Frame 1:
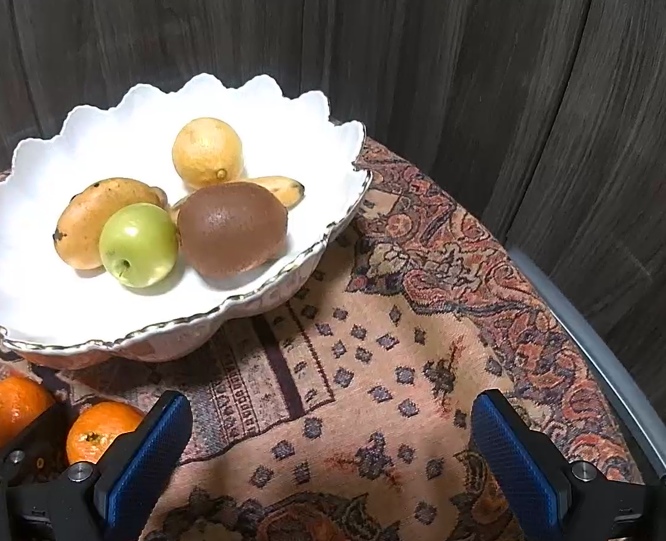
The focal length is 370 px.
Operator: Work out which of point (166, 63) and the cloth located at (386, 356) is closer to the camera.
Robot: cloth located at (386, 356)
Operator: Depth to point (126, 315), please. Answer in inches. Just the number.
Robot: 8
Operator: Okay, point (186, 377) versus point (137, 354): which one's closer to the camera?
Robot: point (137, 354)
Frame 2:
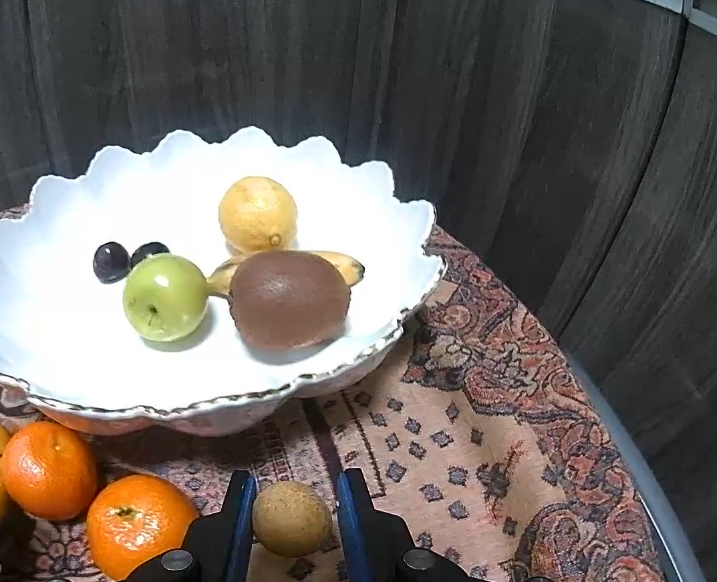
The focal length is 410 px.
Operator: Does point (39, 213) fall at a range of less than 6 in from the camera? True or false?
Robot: false
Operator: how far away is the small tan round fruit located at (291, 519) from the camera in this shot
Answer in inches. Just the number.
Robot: 4
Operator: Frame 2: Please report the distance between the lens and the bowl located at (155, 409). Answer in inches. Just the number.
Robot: 5
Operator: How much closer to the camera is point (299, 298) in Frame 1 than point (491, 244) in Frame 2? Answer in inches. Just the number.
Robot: 8
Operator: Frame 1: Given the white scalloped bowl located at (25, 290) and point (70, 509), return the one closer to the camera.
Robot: point (70, 509)
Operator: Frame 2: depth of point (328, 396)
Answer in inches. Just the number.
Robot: 8
